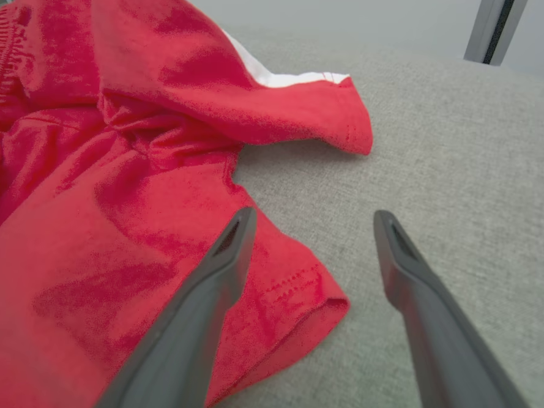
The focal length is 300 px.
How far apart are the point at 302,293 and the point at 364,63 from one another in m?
0.223

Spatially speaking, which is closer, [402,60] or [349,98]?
[349,98]

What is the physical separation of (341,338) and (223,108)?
119 mm

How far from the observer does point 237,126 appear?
158 mm

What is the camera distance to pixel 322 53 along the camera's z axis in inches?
10.93

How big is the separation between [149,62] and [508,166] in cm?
19.3

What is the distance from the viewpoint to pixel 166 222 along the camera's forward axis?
0.151m

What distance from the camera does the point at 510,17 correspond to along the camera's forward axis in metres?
0.401

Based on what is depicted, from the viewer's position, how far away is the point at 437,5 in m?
0.454

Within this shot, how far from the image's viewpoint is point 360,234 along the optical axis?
0.444 feet

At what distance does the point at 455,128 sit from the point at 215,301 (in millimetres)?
181

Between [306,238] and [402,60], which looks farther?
[402,60]

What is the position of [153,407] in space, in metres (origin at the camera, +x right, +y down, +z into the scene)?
(-0.020, 0.035, 0.054)

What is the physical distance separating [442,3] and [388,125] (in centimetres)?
43.7

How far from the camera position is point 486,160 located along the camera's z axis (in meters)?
0.154

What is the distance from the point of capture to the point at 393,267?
0.253 ft

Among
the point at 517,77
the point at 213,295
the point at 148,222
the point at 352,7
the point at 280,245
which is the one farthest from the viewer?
the point at 352,7

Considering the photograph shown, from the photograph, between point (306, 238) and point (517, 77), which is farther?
point (517, 77)

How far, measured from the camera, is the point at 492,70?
23.8 centimetres

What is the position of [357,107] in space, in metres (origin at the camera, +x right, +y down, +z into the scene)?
(0.047, -0.054, 0.161)

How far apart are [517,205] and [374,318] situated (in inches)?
3.77

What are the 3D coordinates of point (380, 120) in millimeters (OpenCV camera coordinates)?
(72, -55, 189)

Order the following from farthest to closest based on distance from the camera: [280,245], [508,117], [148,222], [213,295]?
[508,117], [148,222], [280,245], [213,295]
